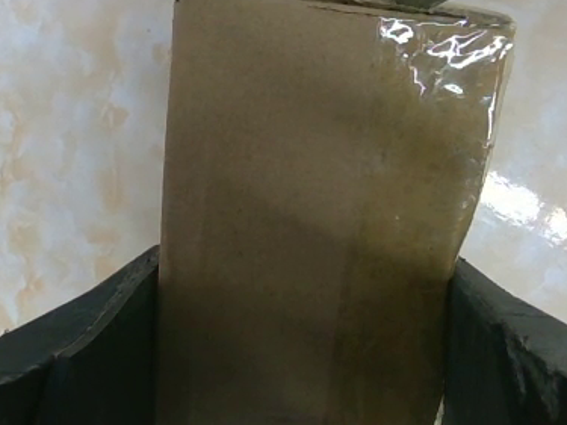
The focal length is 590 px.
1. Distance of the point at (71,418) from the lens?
Its depth is about 8.3 cm.
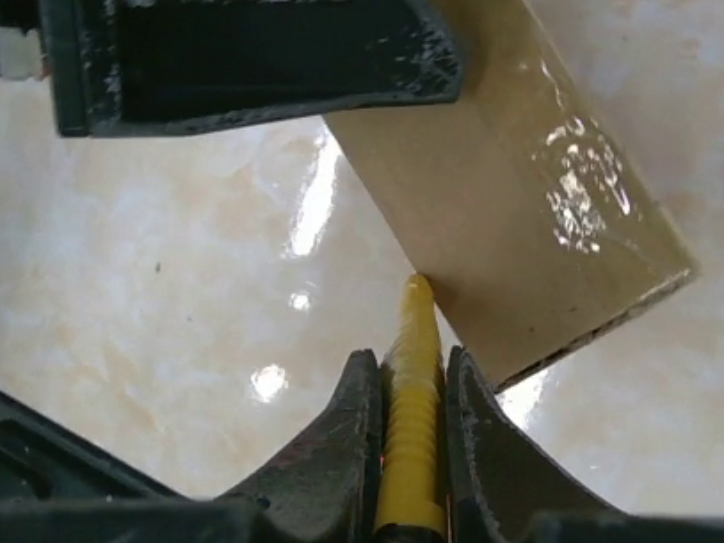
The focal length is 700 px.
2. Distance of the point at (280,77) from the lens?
Its depth is about 14.1 cm.
